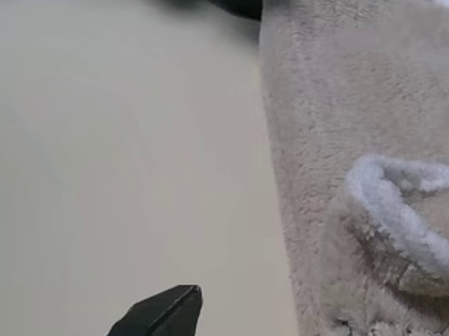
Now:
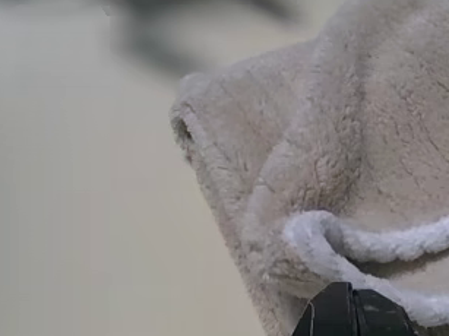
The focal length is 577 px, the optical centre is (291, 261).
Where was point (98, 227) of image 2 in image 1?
[112, 299]
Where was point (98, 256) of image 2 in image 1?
hidden
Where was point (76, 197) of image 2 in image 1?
[88, 259]
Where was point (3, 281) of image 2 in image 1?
out of view
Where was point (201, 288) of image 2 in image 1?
out of view
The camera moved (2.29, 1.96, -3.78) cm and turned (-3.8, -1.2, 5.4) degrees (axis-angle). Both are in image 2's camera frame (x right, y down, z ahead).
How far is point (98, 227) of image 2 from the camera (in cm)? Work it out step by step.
Match in image 1: (112, 299)
Lens distortion: small
Corrected for the turn = (112, 299) rotated by (3.8, 1.2, -5.4) degrees = (128, 277)
Parallax in y = 277 - 227 = 50 px
Pixels from centre = 277 - 261 = 16 px
Depth = (focal length × move down - pixels from centre × move ahead) / parallax = (577 × 1.96 - 16 × (-3.78)) / 50 = (1130.92 - (-60.48)) / 50 = 1191.4 / 50 = 23.8 cm
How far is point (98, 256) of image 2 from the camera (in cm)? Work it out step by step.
Match in image 1: hidden, so can't triangulate
Estimated depth ≈ 22.3 cm
